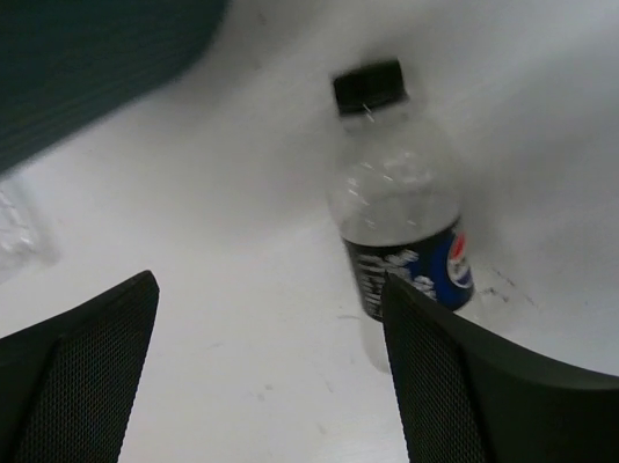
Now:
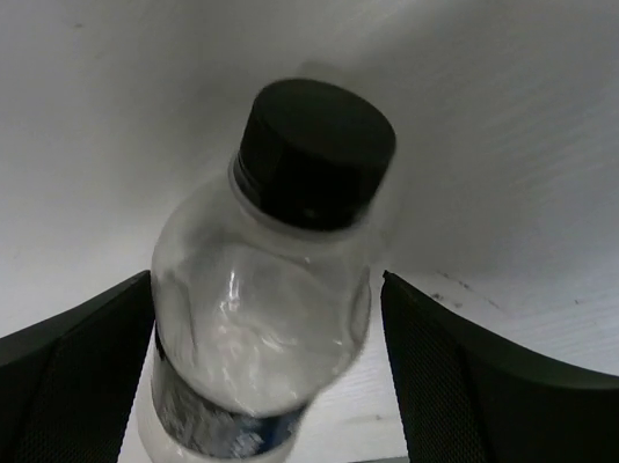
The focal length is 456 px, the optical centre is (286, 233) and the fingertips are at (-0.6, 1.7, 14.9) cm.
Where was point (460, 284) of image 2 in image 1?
[508, 281]
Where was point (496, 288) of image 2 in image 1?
[532, 287]
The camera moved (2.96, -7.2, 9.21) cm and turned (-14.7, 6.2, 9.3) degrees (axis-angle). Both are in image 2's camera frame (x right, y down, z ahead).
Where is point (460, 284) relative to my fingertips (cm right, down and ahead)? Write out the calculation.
In image 1: (508, 281)
Lens distortion: small
Without the rotation = (508, 281) rotated by (14.7, -6.2, -9.3) degrees = (448, 132)
Parallax in y = 132 - 284 = -152 px
Pixels from centre = 132 - 233 = -101 px
Depth = (focal length × move down - pixels from centre × move ahead) / parallax = (456 × (-7.2) - (-101) × 9.21) / (-152) = (-3283.2 - (-930.21)) / (-152) = -2352.99 / (-152) = 15.5 cm
Right of the camera = (x - centre x) × depth / focal length = (460 - 286) × 15.5 / 456 = 5.9 cm
Down from the camera = (y - centre y) × depth / focal length = (284 - 233) × 15.5 / 456 = 1.7 cm
From the fingertips = (right, down, depth) - fingertips = (5.9, 1.7, 15.5) - (-0.6, 1.7, 14.9) = (6.5, 0.0, 0.6) cm
Is that point where the fingertips would close? no
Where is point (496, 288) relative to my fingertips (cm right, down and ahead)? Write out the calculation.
In image 1: (532, 287)
Lens distortion: small
Without the rotation = (532, 287) rotated by (14.7, -6.2, -9.3) degrees = (470, 135)
Parallax in y = 135 - 288 = -153 px
Pixels from centre = 135 - 233 = -98 px
Depth = (focal length × move down - pixels from centre × move ahead) / parallax = (456 × (-7.2) - (-98) × 9.21) / (-153) = (-3283.2 - (-902.58)) / (-153) = -2380.62 / (-153) = 15.6 cm
Right of the camera = (x - centre x) × depth / focal length = (496 - 286) × 15.6 / 456 = 7.2 cm
Down from the camera = (y - centre y) × depth / focal length = (288 - 233) × 15.6 / 456 = 1.9 cm
From the fingertips = (right, down, depth) - fingertips = (7.2, 1.9, 15.6) - (-0.6, 1.7, 14.9) = (7.8, 0.2, 0.7) cm
Is that point where the fingertips would close? no
